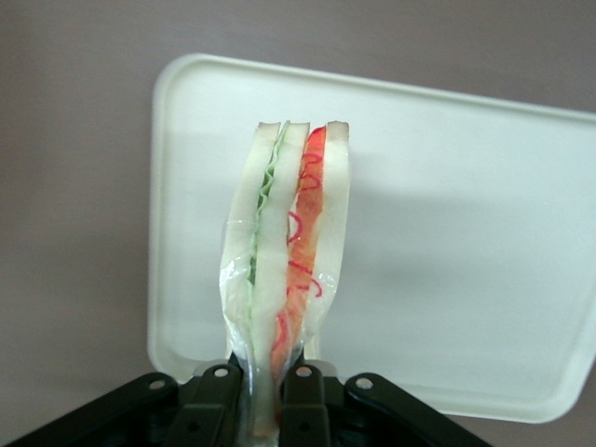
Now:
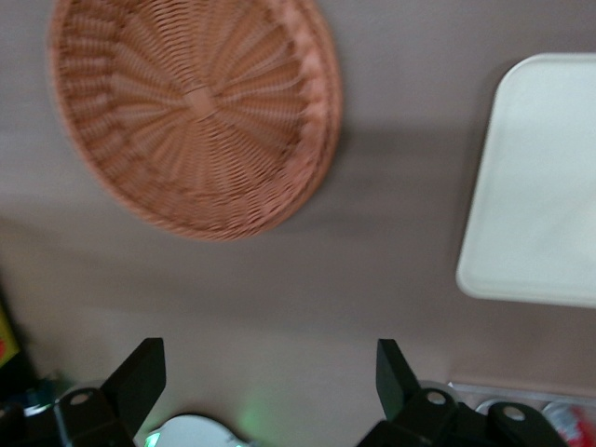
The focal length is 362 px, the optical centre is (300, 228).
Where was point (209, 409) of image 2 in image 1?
out of view
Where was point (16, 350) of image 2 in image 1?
out of view
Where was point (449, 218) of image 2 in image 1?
[139, 273]
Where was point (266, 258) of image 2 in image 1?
out of view
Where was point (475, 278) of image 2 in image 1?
[186, 359]
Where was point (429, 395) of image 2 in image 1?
on the gripper
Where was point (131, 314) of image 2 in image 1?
out of view
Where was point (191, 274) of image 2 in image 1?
out of view
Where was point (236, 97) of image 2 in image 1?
out of view
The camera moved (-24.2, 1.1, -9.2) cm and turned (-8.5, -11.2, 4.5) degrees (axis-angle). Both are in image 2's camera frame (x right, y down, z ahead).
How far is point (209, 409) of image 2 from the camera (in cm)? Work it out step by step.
Same point in image 1: out of view, so can't triangulate
Estimated depth ≈ 62.2 cm
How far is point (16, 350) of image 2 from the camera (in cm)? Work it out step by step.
Same point in image 1: out of view, so can't triangulate
Estimated depth ≈ 60.6 cm
